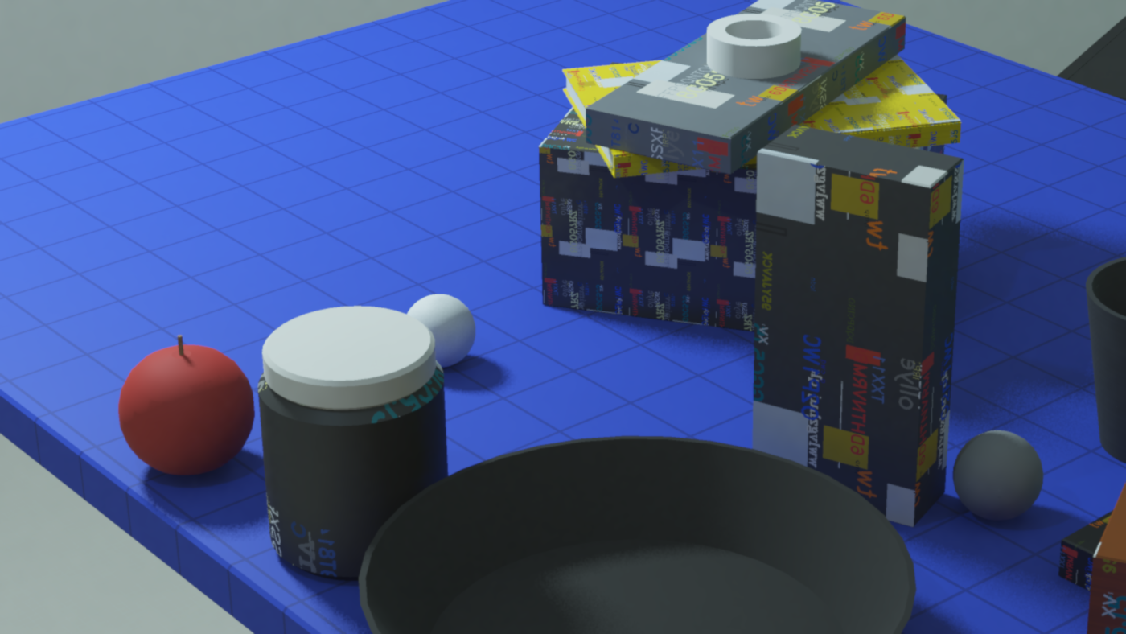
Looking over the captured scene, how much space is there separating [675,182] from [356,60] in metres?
0.481

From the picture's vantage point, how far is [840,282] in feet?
3.800

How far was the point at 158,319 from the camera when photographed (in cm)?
141.0

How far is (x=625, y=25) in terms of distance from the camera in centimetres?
183.2

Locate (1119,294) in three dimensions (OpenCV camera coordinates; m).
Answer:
(0.281, -0.012, 1.261)

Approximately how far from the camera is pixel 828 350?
3.862 feet

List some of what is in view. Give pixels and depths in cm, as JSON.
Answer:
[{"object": "box", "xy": [743, 110], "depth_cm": 132.1}]

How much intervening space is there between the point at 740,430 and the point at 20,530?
1.923m

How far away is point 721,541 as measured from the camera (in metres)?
1.171

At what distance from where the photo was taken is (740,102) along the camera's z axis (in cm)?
133.2

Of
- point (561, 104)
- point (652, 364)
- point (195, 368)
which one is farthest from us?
point (561, 104)

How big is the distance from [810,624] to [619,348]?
0.956 ft

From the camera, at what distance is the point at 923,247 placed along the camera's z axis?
3.700 ft

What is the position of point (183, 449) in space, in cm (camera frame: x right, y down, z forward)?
(-18.5, 6.5, 121.9)

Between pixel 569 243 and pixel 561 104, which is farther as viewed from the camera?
pixel 561 104

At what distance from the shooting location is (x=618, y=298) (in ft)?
4.588

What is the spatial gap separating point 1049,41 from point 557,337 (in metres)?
3.031

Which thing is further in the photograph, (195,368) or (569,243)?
(569,243)
